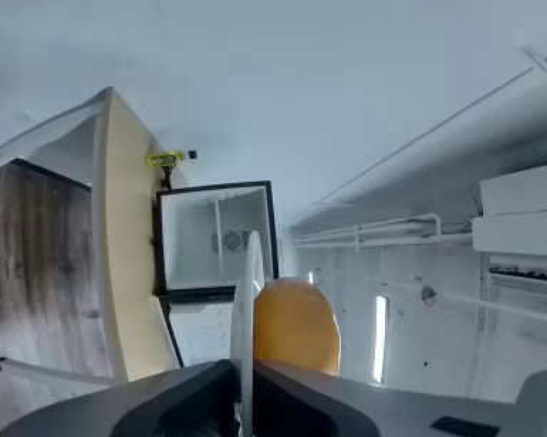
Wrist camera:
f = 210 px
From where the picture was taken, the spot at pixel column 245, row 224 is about 0.96 m away.
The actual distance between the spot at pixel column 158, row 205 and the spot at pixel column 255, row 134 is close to 0.53 m.
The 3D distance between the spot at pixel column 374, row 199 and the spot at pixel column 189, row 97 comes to 2.38 m.
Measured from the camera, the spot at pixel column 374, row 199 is 2.52 m away.
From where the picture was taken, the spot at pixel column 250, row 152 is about 1.15 m away.
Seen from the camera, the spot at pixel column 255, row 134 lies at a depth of 0.97 m.
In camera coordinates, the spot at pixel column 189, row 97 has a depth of 0.65 m.
